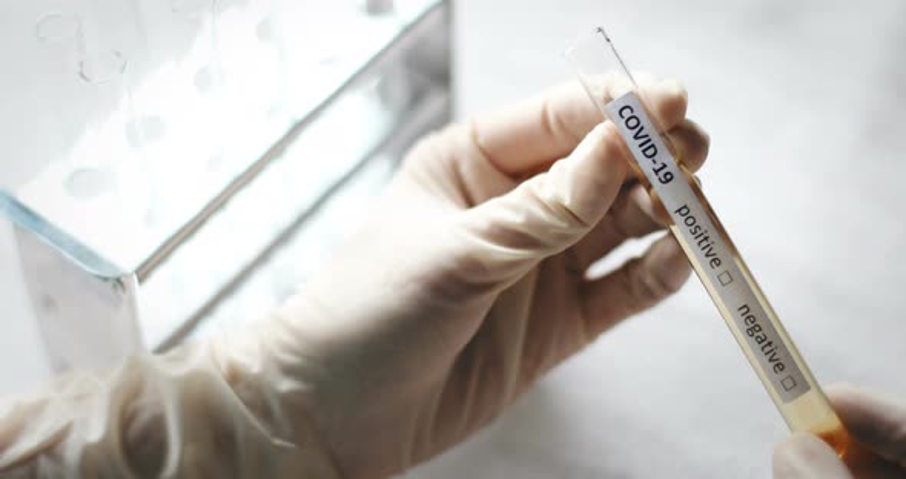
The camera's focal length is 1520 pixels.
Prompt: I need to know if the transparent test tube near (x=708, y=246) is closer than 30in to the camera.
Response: yes

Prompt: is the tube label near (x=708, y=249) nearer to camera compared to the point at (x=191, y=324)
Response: yes

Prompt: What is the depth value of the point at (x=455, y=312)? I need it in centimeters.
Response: 46.4cm

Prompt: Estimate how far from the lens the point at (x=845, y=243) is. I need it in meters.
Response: 0.566m

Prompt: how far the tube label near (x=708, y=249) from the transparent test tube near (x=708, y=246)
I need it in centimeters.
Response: 0.1cm

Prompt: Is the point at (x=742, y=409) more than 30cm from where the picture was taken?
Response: yes

